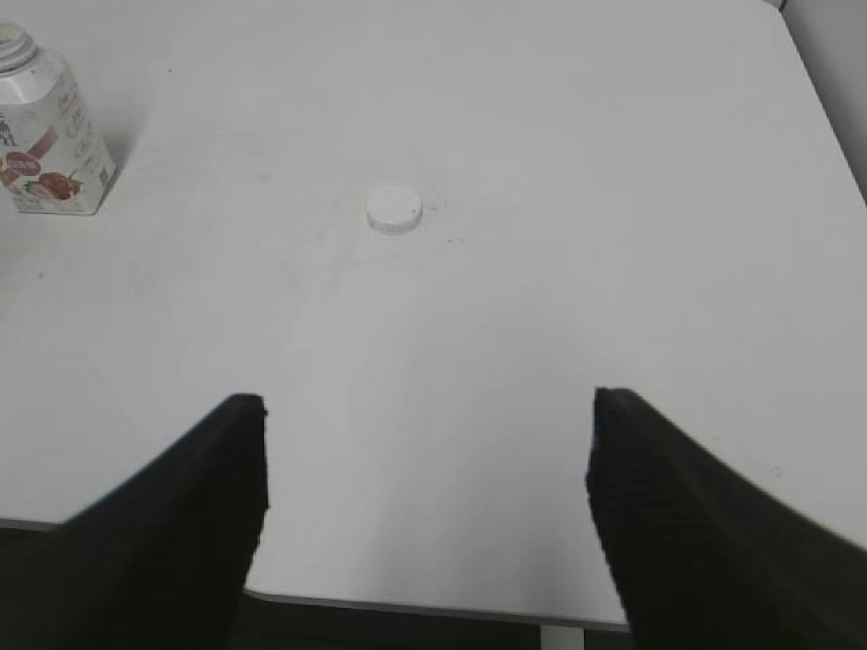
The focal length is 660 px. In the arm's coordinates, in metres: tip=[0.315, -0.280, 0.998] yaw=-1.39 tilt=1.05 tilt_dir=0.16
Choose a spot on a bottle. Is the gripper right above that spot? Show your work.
Bottle: at (56, 161)
Spot straight below the gripper: (408, 645)
Error right in the image ≈ -0.223 m
Error up in the image ≈ 0.274 m
Image right, in the arm's axes = (cos(yaw), sin(yaw)) = (cos(-1.39), sin(-1.39)) = (0.180, -0.984)
Image up, in the arm's axes = (-sin(yaw), cos(yaw)) = (0.984, 0.180)
Move = error right × image right + error up × image up = -0.223 × (0.180, -0.984) + 0.274 × (0.984, 0.180) = (0.229, 0.269) m
New position = tip + move = (0.315, -0.280) + (0.229, 0.269) = (0.544, -0.011) m
Distance to move = √(0.229² + 0.269²) = 0.353 m
Lined up (within 0.02 m)? 0.353 ≥ 0.02, so no
